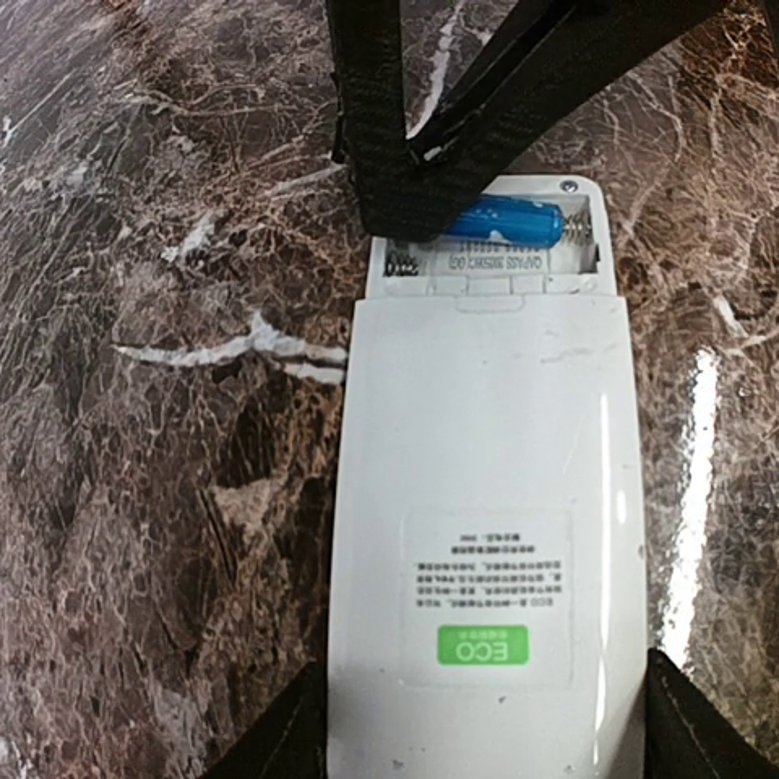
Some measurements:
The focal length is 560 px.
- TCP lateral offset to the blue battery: 3 millimetres to the right
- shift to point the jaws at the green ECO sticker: 4 millimetres to the left, 15 millimetres up
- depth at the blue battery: 112 millimetres
